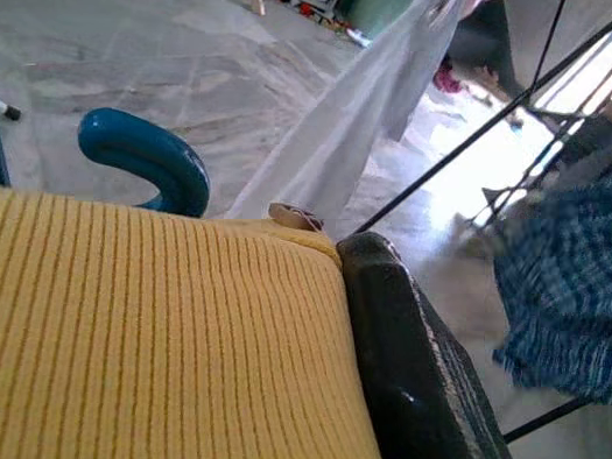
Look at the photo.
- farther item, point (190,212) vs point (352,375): point (190,212)
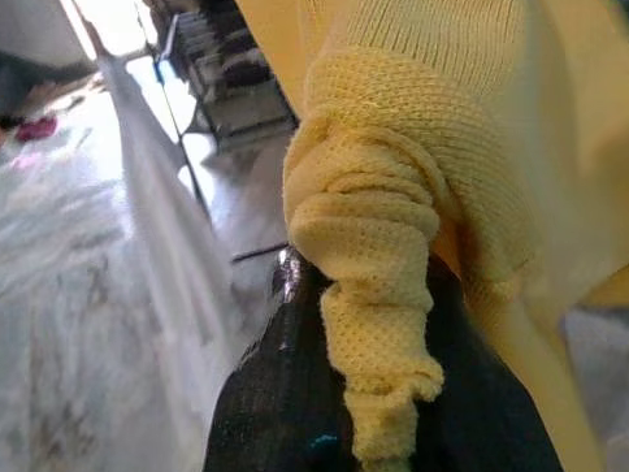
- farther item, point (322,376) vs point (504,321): point (504,321)
